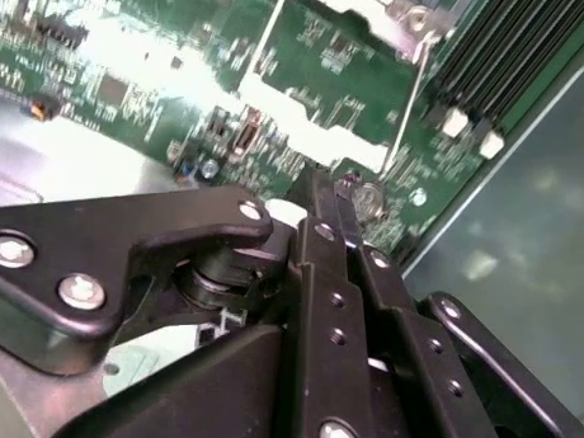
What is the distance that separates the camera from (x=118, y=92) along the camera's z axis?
21.2 cm

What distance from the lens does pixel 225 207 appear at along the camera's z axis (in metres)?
0.110

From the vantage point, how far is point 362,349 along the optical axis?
0.273 ft

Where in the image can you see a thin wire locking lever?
(408, 107)

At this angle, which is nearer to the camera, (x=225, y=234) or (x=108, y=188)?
(x=225, y=234)

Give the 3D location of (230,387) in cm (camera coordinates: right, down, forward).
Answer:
(-0.9, 2.4, 7.1)

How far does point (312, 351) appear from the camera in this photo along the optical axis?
3.02 inches

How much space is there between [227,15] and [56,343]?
0.166m

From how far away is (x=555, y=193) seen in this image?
194mm

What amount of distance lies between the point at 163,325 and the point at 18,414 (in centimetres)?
4.1

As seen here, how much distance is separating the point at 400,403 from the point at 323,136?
4.24 inches

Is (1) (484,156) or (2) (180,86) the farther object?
(1) (484,156)

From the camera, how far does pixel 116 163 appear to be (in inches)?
9.61

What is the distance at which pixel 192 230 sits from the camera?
0.319 feet

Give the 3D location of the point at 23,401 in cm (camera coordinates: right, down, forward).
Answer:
(-3.5, 2.4, 6.3)

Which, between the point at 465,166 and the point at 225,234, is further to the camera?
the point at 465,166

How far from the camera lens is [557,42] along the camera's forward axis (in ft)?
0.685

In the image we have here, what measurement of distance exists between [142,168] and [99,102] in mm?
42
